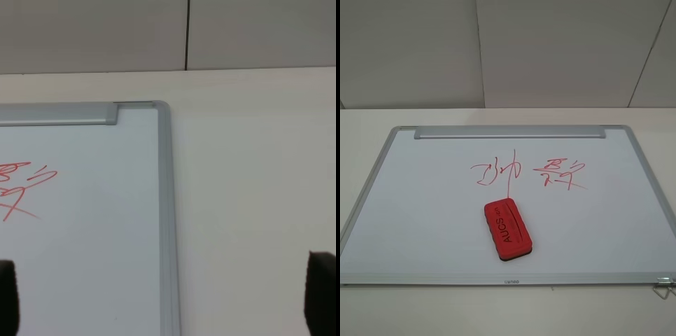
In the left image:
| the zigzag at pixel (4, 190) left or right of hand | left |
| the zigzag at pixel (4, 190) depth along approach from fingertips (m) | 0.362 |
